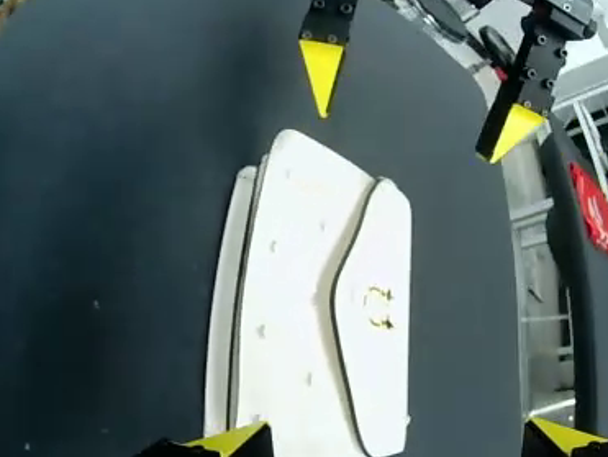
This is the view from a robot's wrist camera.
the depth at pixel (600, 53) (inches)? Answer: 81.4 inches, roughly.
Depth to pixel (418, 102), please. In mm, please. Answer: Around 437 millimetres.
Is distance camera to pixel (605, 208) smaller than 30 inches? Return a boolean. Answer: False
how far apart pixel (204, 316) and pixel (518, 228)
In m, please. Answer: My estimate is 1.906 metres.
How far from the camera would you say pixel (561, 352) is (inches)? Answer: 77.0 inches.
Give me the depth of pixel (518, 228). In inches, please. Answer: Its depth is about 65.5 inches.
